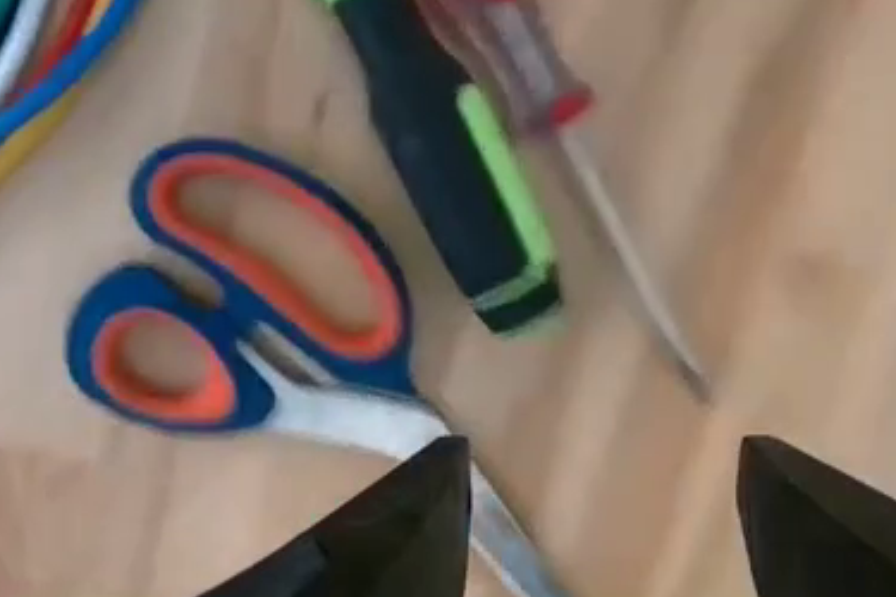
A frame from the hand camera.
the handle at (134,297) len	54 millimeters
width of the handle at (134,297) in scene	35 millimeters
depth of the green-handled screwdriver at (436,120)	189 millimeters
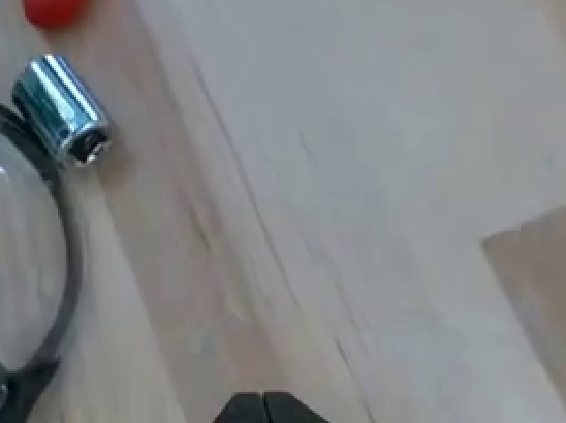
the small metal socket at (54,100) len	32 millimeters
width of the small metal socket at (54,100) in scene	18 millimeters
depth of the small metal socket at (54,100)	181 millimeters
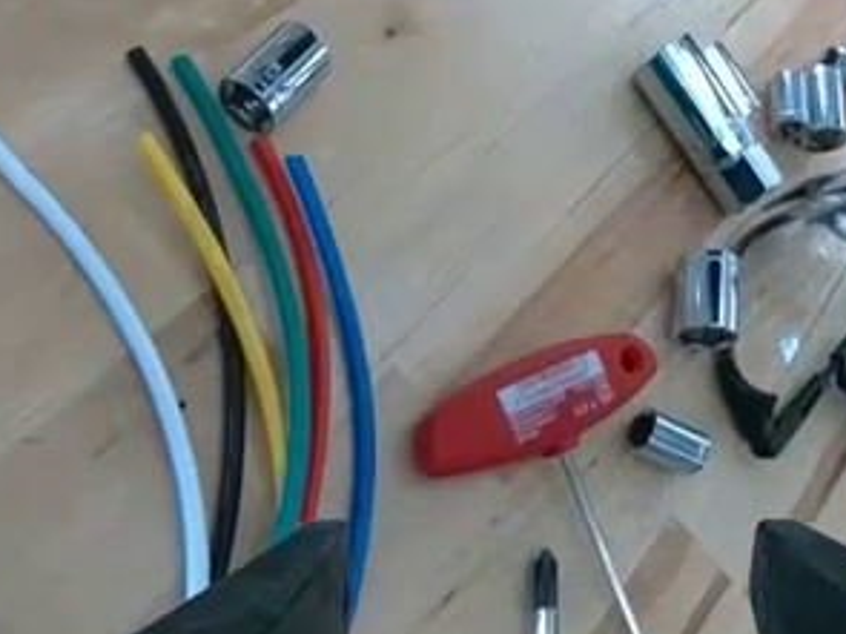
width of the red handle in scene	26 millimeters
depth of the red handle	234 millimeters
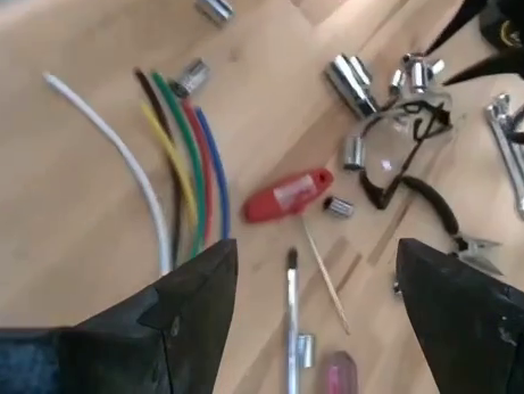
depth of the red handle	257 millimeters
